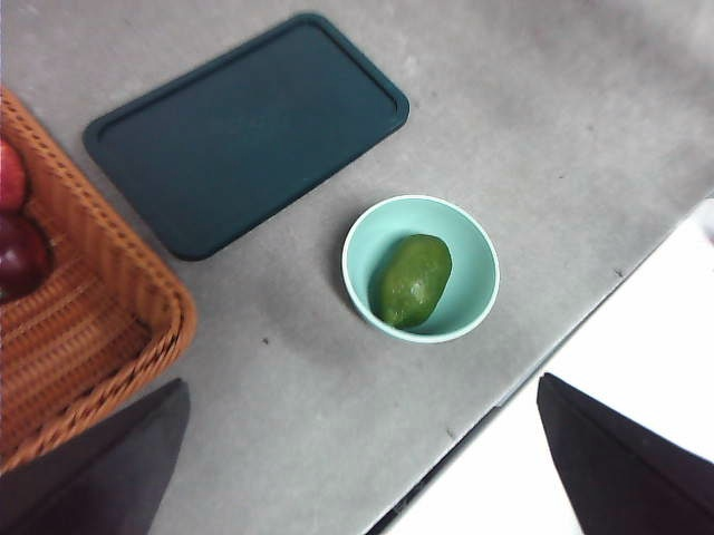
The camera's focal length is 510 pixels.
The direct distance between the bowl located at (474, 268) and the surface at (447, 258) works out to 2 centimeters.
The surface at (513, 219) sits 47 centimeters from the camera.
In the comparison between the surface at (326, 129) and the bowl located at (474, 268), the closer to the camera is the bowl located at (474, 268).
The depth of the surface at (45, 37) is 48 centimeters.
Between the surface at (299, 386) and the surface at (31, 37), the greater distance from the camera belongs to the surface at (31, 37).
